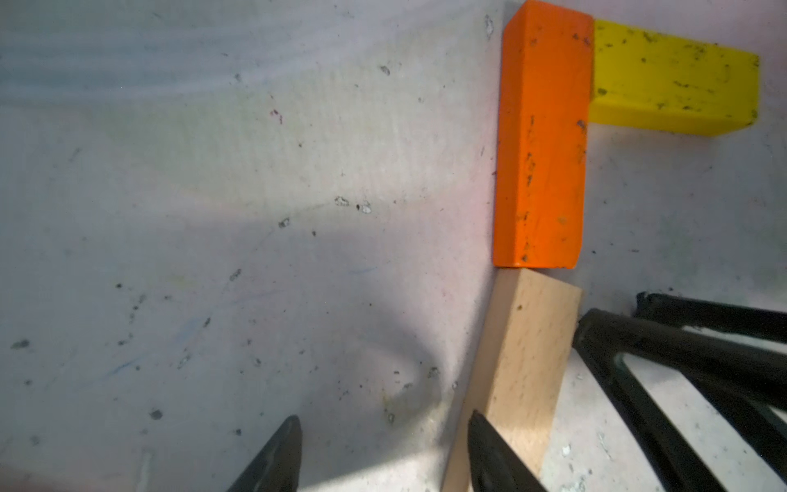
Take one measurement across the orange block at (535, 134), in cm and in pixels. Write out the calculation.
Real size ~ 3.0 cm
Opposite edges: (498, 132), (586, 137)
Size in pixels = sqrt((586 - 498)**2 + (137 - 132)**2) = 88 px
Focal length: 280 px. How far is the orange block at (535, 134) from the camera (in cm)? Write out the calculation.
Depth = focal length * real size / size in pixels = 280 * 3.0 / 88 = 9.5 cm
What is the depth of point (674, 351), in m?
0.08
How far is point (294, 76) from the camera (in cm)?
8.9
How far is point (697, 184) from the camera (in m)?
0.13
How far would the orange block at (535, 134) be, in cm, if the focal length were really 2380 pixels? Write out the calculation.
Depth = focal length * real size / size in pixels = 2380 * 3.0 / 88 = 81.1 cm
